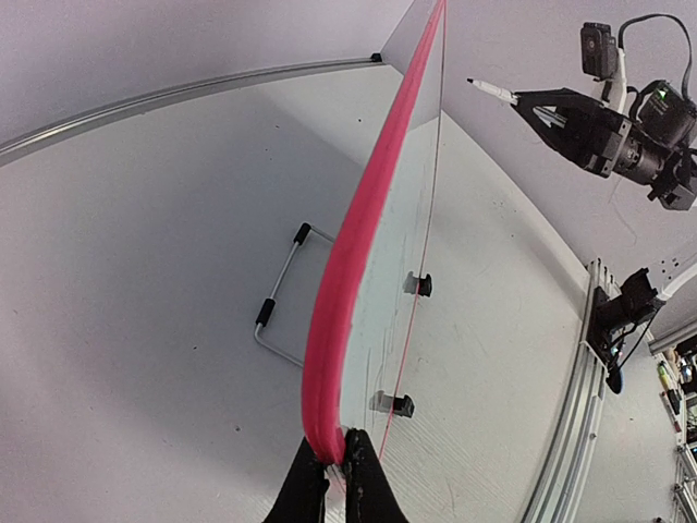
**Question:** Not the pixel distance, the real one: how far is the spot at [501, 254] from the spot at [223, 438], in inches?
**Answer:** 20.2 in

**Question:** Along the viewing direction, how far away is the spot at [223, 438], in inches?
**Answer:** 10.7 in

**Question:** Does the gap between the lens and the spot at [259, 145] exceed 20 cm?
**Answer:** Yes

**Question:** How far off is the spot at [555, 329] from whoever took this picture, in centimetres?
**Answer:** 55.6 cm

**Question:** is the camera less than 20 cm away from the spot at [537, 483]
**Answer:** No

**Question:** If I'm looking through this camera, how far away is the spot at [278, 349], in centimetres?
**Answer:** 33.8 cm

